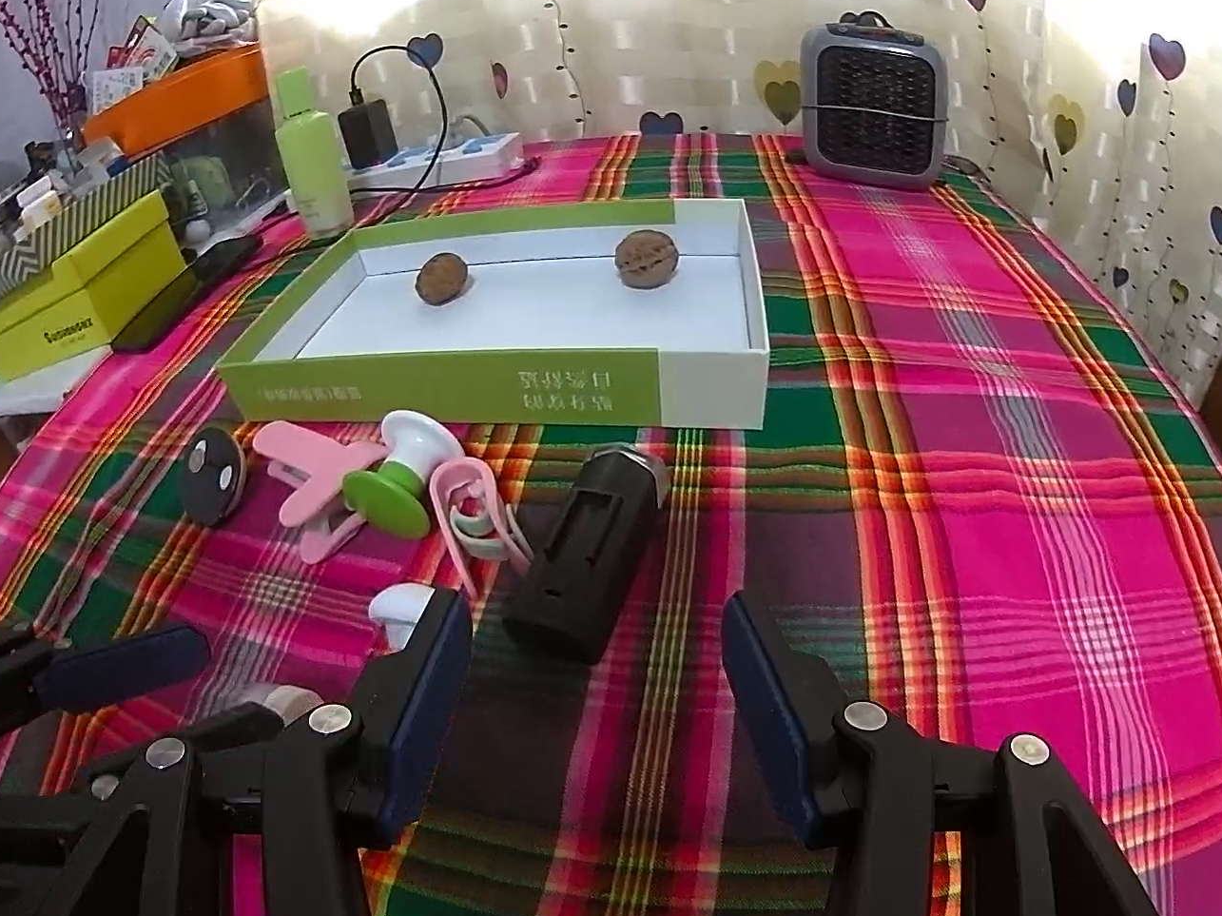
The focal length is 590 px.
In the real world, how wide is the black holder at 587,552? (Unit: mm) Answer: That'd be about 27 millimeters.
